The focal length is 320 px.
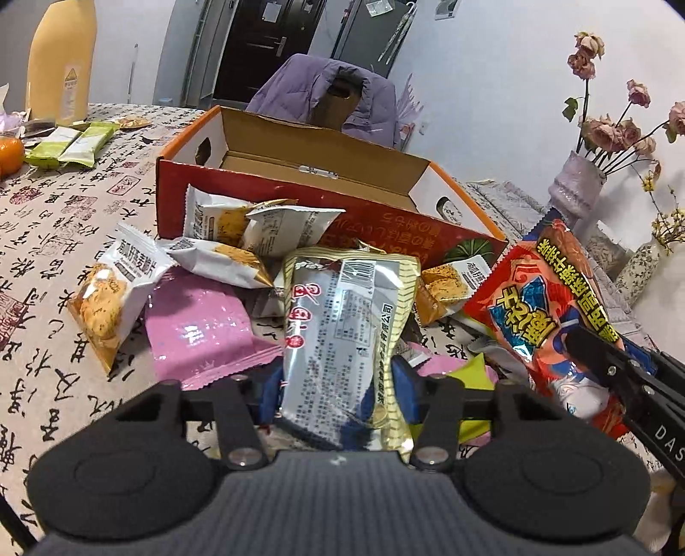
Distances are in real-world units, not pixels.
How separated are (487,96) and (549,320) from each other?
1525mm

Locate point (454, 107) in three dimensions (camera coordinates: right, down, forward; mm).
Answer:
(639, -985, 1498)

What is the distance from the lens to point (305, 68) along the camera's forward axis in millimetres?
1014

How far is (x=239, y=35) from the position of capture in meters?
3.326

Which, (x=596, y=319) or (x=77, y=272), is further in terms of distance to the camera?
(x=77, y=272)

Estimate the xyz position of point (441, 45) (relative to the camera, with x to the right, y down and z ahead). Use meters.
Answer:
(0.699, -1.639, 1.658)

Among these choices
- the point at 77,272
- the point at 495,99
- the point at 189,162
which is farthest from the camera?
the point at 495,99

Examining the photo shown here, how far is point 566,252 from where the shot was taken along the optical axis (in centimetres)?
16.4

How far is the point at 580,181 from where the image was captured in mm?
613

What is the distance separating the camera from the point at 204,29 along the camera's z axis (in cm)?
247.5

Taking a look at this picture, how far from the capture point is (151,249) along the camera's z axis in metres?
0.156

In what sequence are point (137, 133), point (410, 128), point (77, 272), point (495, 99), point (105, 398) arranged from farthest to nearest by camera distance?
point (410, 128)
point (495, 99)
point (137, 133)
point (77, 272)
point (105, 398)

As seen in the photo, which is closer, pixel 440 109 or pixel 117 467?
pixel 117 467

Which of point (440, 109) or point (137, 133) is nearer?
point (137, 133)

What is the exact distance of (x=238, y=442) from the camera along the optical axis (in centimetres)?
6.4

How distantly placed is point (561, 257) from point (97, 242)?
0.344m

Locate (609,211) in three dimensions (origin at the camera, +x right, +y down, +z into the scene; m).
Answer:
(0.752, -0.204, 0.639)

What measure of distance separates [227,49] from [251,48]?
350 mm

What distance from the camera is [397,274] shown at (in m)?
0.182

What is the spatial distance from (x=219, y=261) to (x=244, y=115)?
299 mm

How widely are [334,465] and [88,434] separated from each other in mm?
58

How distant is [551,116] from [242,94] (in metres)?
4.353

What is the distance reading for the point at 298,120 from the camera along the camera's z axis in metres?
1.089
